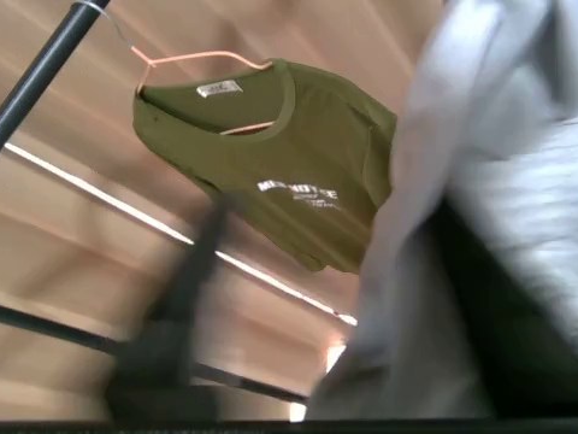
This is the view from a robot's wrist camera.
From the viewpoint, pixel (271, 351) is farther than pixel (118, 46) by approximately 18 in.
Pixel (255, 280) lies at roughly 36 in from the camera.
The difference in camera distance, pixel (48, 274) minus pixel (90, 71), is 4 in.
